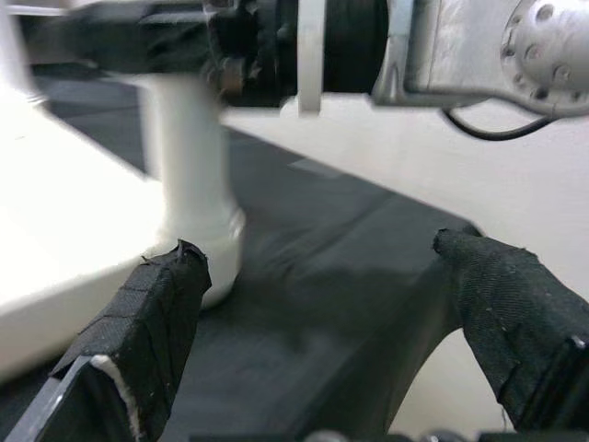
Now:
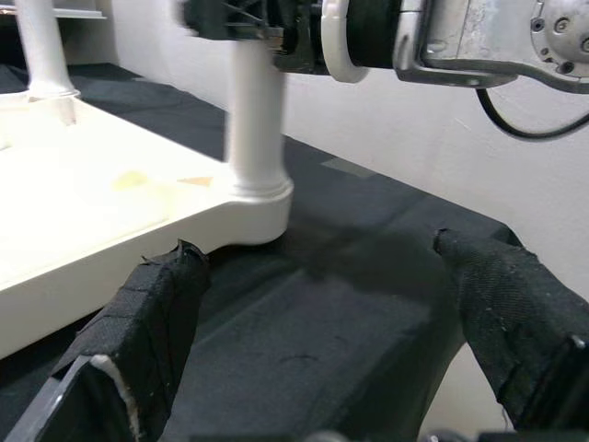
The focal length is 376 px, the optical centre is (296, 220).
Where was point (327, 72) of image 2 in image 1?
moved
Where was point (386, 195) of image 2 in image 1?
[355, 195]
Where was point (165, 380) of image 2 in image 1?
on the gripper
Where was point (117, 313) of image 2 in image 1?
on the gripper
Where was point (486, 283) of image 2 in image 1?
on the gripper
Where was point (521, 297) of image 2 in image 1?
on the gripper
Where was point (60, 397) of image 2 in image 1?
on the gripper
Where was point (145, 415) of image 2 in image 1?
on the gripper
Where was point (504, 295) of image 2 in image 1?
on the gripper
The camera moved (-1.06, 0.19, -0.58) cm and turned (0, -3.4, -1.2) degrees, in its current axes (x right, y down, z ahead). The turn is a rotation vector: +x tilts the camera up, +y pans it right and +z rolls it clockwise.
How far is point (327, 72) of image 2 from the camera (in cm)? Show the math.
In image 1: it moved, so can't triangulate
Estimated depth ≈ 21.8 cm
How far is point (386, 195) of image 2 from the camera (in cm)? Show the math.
In image 1: (355, 195)
Lens distortion: small
With the camera's turn undone = (355, 195) rotated by (0, 3.4, 1.2) degrees = (379, 196)
Shift in x = 379 − 386 = -7 px, too small to triangulate
Estimated depth ≈ 45.8 cm
